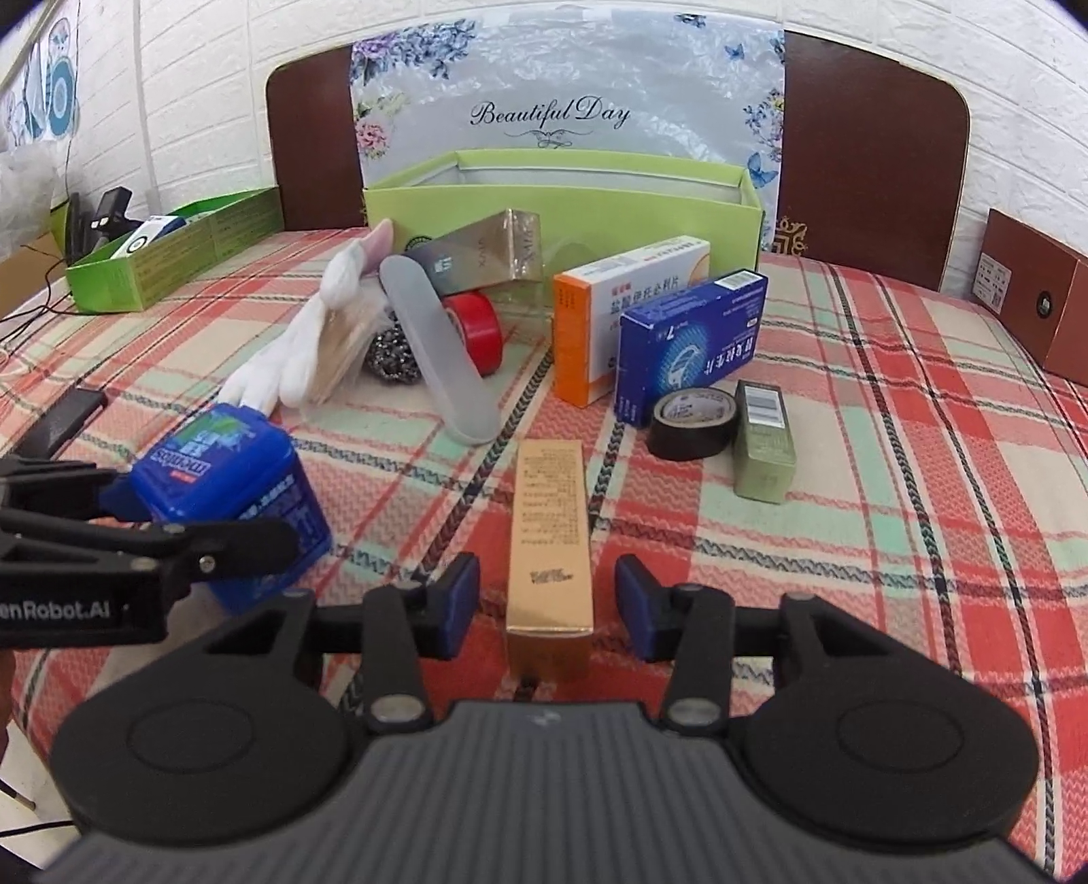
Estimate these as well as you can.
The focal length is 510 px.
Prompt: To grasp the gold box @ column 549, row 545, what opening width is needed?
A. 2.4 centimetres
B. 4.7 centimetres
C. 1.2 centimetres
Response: A

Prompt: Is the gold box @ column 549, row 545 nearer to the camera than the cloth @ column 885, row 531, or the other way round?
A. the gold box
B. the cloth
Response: A

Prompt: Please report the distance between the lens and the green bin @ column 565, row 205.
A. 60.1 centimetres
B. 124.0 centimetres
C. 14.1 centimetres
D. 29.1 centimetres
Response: D

